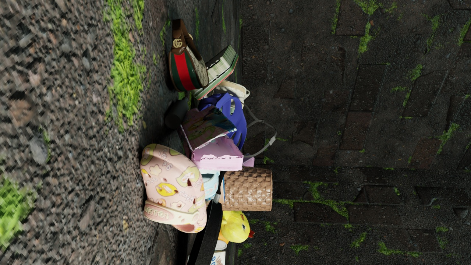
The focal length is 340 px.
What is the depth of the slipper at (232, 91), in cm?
95.3
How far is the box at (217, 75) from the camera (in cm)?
84.1
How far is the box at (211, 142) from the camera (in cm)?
60.2
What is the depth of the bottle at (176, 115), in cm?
65.9
